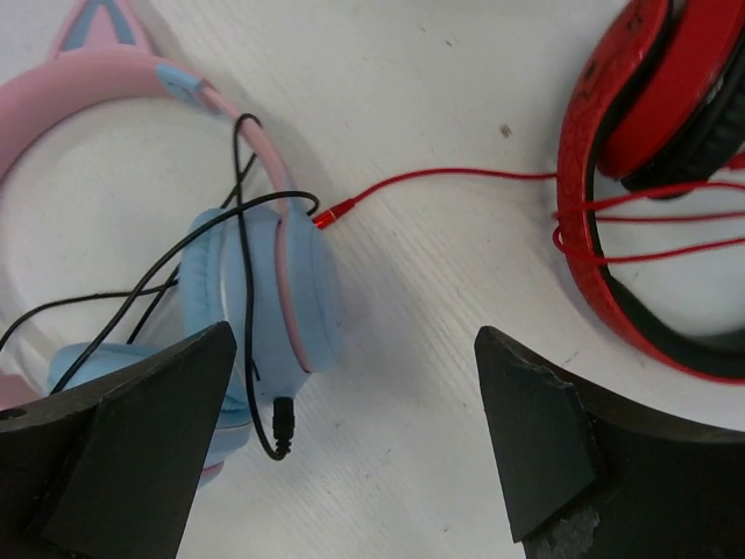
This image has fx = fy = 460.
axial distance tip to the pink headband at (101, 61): 135 millimetres
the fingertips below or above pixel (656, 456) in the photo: above
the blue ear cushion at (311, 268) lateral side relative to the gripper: left
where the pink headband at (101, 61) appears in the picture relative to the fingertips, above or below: above
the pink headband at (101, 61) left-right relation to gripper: left
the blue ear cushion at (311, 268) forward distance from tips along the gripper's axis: 38 millimetres
